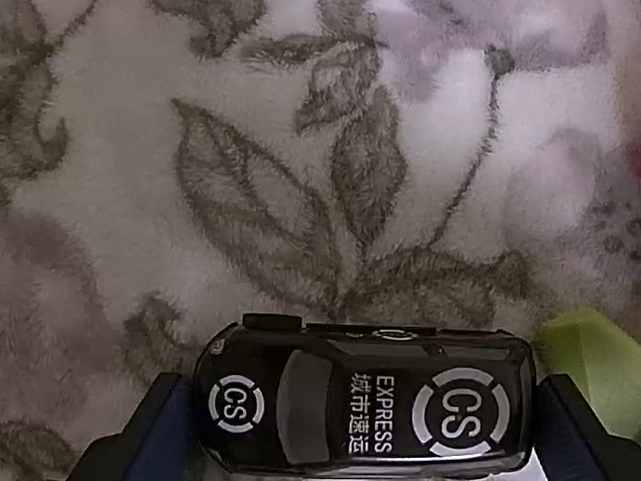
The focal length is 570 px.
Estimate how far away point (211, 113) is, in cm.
13.3
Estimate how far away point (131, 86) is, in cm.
13.1
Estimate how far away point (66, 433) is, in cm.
11.4
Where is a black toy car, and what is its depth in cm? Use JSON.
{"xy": [362, 409], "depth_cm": 10.1}
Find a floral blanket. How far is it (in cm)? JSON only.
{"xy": [177, 60], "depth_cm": 13.4}
